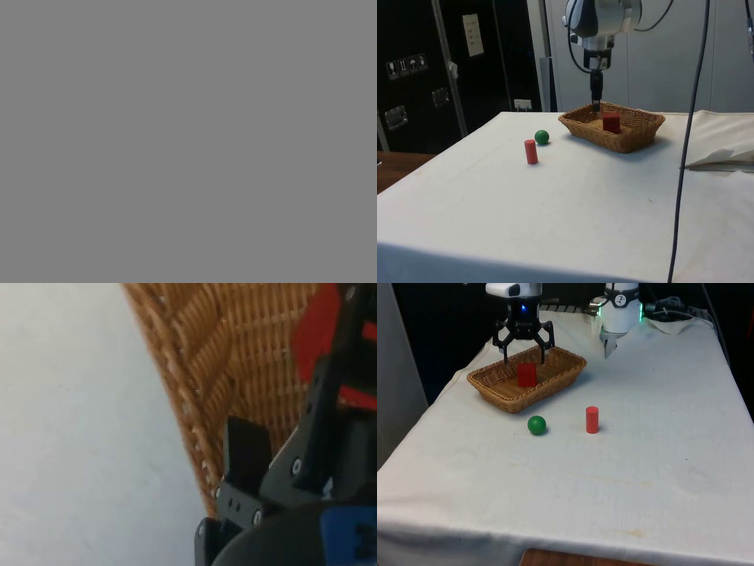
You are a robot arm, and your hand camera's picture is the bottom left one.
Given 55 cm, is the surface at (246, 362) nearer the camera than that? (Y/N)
Y.
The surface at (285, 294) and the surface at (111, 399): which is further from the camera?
surface at (111, 399)
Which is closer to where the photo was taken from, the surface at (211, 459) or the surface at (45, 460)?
surface at (211, 459)
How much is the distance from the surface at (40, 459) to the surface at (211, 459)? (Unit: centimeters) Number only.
14.8
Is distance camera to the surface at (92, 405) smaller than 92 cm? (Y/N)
Y.
